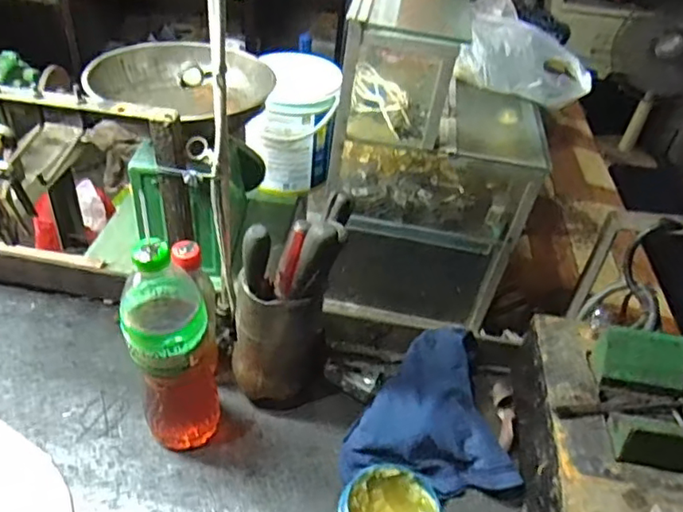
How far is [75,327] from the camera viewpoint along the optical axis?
767 millimetres

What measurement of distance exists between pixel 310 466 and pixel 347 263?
0.252m

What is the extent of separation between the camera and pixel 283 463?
65.4cm

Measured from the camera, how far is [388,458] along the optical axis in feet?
2.065

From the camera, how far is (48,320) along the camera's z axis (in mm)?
771

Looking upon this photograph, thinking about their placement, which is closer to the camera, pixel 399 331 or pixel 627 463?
pixel 627 463

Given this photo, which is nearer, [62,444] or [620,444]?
[620,444]

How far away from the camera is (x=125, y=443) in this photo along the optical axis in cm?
65.3

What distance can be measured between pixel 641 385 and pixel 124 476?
549mm

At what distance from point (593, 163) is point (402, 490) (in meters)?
0.857

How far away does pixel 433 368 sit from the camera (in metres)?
0.683

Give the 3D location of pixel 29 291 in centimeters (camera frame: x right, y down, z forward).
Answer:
(-44.2, 5.0, 81.5)

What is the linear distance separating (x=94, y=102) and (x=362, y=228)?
1.073ft

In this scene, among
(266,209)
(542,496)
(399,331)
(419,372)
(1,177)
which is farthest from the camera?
(266,209)

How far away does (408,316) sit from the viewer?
80.5cm

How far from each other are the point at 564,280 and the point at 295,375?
1.497 feet

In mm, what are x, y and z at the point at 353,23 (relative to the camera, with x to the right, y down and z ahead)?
(11, -223, 573)

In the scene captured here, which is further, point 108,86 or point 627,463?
point 108,86

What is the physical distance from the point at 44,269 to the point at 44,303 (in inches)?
1.89

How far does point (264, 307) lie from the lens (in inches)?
23.62

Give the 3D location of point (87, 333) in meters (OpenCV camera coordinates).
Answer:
(-0.332, 0.102, 0.760)

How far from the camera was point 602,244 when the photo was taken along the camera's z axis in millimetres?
701

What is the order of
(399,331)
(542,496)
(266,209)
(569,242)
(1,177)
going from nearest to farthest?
(1,177), (542,496), (399,331), (569,242), (266,209)
